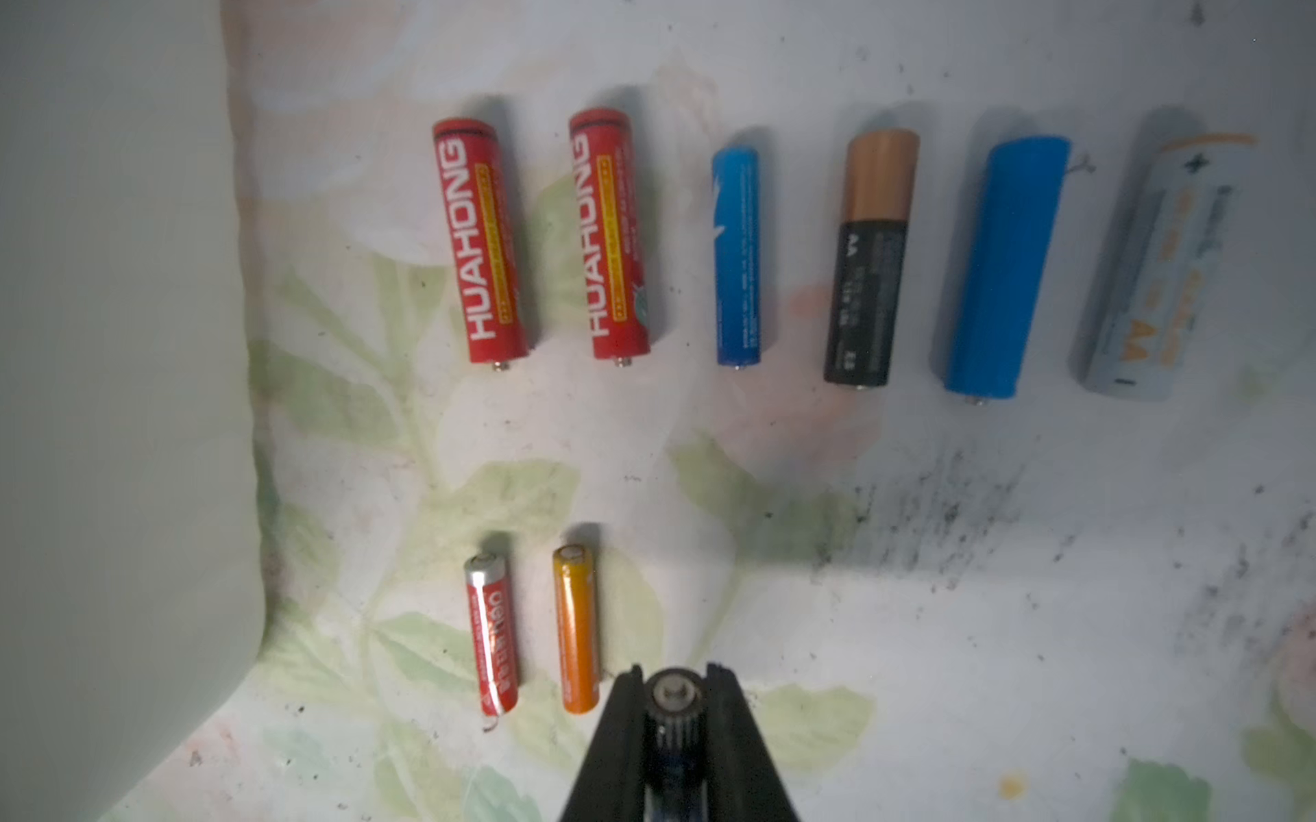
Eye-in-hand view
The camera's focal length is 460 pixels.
How wide must the gripper open to fit around the red battery at (463, 138)? I need it in cm. -> 1.3 cm
Can you estimate how far the red battery at (463, 138) is from the orange battery at (573, 560)? I need it in cm. -> 9.3 cm
What is the distance between the camera and the red battery at (463, 138)? I need it in cm. -> 9.6 cm
